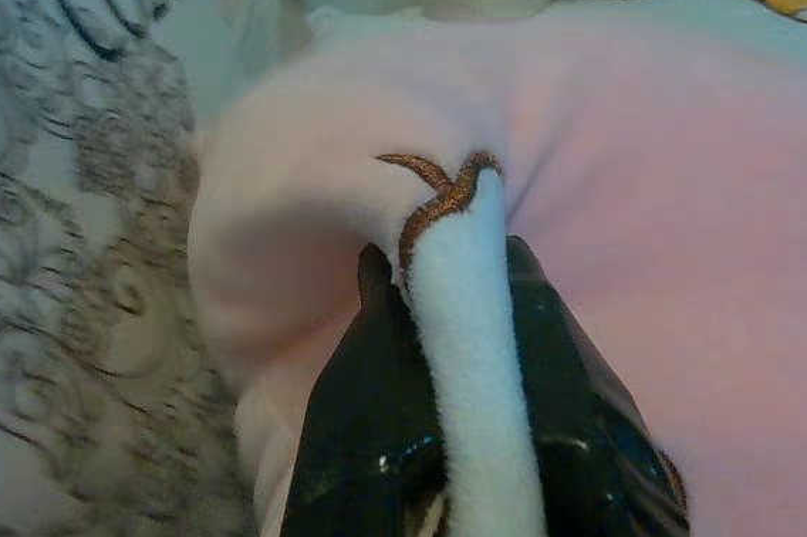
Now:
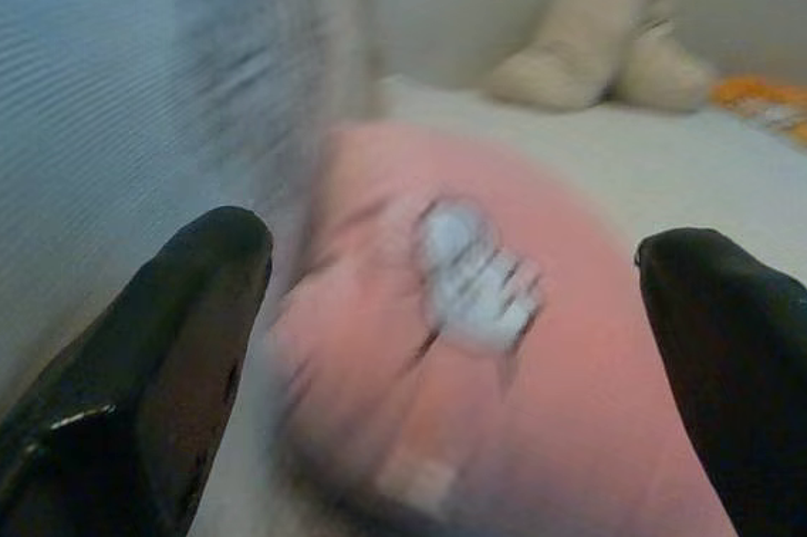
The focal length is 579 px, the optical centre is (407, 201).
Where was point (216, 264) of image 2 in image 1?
on the gripper
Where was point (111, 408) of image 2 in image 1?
on the gripper
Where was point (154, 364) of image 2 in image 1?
on the gripper
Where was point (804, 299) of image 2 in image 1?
on the gripper
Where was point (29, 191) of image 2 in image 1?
out of view
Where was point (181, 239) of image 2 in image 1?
on the gripper
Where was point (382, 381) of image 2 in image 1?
out of view
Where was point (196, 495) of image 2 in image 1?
on the gripper
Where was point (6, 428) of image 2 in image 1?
on the gripper
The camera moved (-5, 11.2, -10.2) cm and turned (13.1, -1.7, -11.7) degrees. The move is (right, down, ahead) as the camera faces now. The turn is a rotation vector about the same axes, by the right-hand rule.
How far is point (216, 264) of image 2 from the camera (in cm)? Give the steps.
Match in image 1: it moves with the camera, so can't triangulate
Depth by eye ≈ 8.0 cm
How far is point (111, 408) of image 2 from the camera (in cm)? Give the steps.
Match in image 1: it moves with the camera, so can't triangulate
Depth by eye ≈ 5.7 cm
